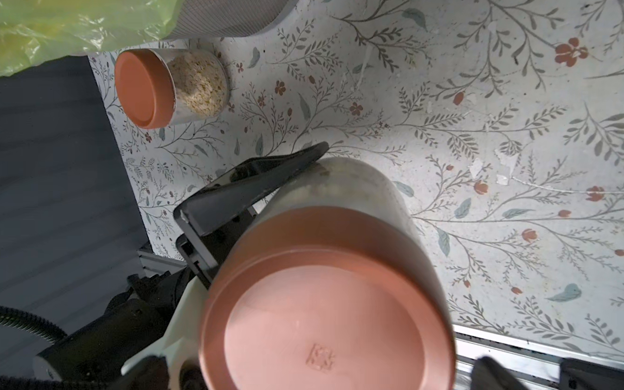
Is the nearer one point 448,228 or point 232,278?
point 232,278

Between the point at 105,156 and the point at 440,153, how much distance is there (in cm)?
70.1

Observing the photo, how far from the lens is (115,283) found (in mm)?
721

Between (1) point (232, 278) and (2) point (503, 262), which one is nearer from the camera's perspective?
(1) point (232, 278)

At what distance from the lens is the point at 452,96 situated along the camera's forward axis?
28.2cm

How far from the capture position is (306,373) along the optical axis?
9.9 cm

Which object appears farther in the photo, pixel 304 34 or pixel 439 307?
pixel 304 34

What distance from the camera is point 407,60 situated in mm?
294

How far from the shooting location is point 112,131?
0.707 metres

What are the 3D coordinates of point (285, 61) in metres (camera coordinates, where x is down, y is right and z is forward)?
(-0.146, -0.031, 0.371)

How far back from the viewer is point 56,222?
63.4 centimetres

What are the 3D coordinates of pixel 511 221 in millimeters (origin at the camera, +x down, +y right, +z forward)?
(23, 186, 285)

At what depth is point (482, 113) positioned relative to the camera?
27.2 cm

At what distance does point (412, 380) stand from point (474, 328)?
0.300 meters

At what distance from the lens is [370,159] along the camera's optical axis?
34.7 centimetres

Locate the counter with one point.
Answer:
[563, 165]

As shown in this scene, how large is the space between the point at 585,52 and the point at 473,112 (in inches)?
3.22
